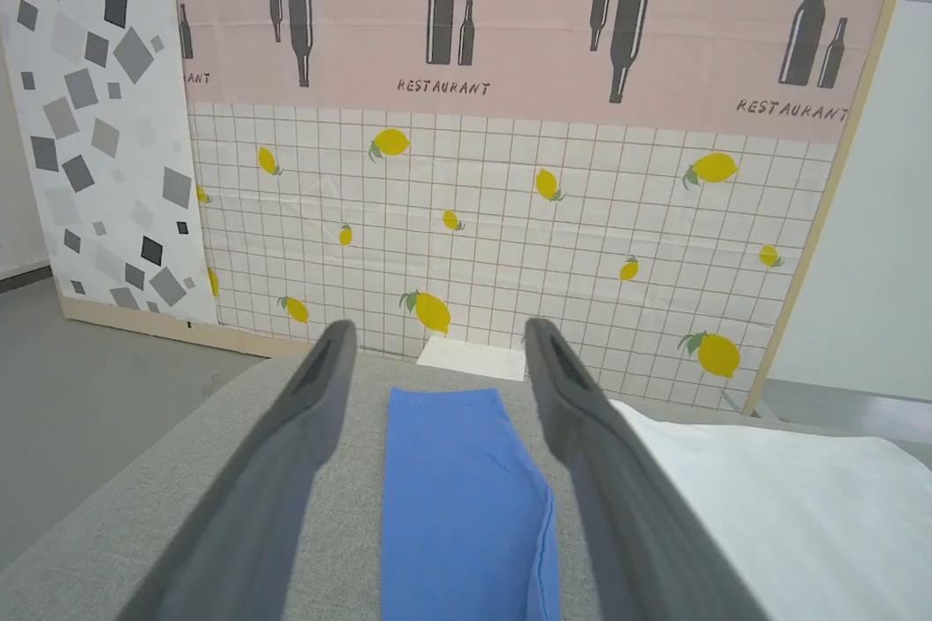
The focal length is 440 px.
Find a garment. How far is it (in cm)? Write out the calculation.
Pixel: (469, 540)
Edge pixels: (382, 512), (554, 512)
Size in pixels = 554 - 382 = 172 px
Real size ≈ 11.3 cm
Depth = focal length × real size / size in pixels = 440 × 11.3 / 172 = 28.9 cm
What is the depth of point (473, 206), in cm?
89.4
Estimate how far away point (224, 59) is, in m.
0.904
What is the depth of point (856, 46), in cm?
65.5
